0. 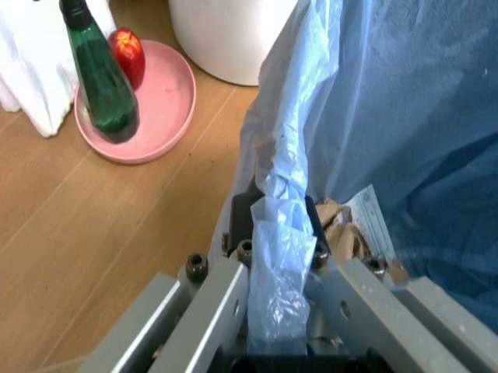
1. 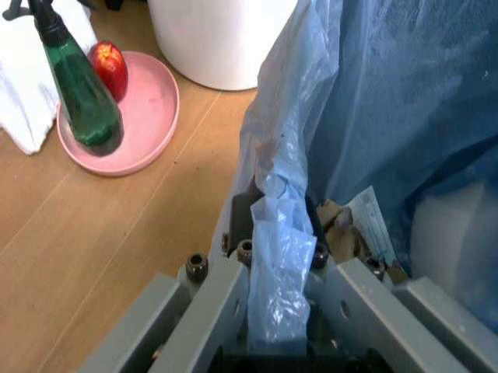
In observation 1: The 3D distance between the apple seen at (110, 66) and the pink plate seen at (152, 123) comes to 9.5 cm.
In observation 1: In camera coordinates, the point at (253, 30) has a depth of 42.8 cm.
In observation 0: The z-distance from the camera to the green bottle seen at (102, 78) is 36.1 cm.
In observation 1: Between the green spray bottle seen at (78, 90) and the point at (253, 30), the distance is 28.0 cm.
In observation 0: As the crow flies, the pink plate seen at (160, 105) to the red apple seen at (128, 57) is 7.9 cm.
